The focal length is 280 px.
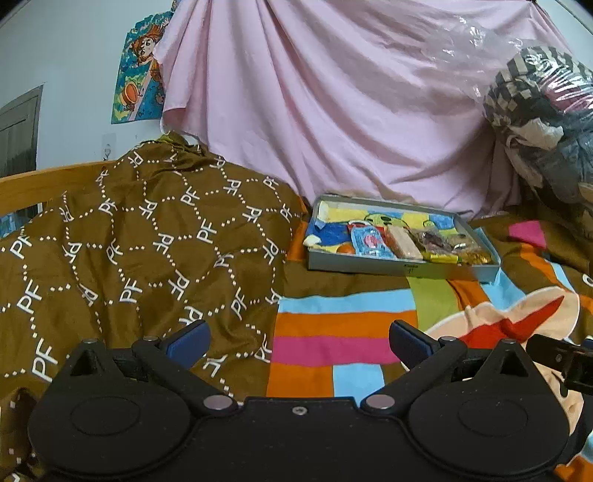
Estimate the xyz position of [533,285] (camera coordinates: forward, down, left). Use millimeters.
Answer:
(348, 52, -401)

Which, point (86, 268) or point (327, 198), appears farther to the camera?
point (327, 198)

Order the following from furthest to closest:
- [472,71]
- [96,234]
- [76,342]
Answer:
1. [472,71]
2. [96,234]
3. [76,342]

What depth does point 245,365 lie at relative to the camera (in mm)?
272

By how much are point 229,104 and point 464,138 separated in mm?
582

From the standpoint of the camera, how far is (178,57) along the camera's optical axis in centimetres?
50.6

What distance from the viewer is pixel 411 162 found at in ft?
1.922

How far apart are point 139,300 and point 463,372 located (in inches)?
11.92

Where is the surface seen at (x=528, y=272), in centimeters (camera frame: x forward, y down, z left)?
(37.3, 3.1, -41.4)

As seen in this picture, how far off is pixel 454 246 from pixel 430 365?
1.465 ft

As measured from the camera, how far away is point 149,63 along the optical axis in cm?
57.7

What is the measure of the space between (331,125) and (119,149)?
62.5 centimetres

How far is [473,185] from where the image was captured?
0.605 m

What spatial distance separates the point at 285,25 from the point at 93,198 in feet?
1.901

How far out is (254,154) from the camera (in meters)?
0.594

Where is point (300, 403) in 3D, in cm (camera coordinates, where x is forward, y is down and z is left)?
(6.1, 3.6, 0.0)

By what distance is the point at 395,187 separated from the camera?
1.967ft

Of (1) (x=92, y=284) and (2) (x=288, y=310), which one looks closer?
(1) (x=92, y=284)

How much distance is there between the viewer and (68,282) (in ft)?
0.657

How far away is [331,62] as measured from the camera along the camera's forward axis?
1.772 ft

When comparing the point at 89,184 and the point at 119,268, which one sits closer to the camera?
the point at 119,268

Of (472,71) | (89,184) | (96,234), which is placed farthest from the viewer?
(472,71)

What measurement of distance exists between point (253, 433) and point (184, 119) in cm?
74.4
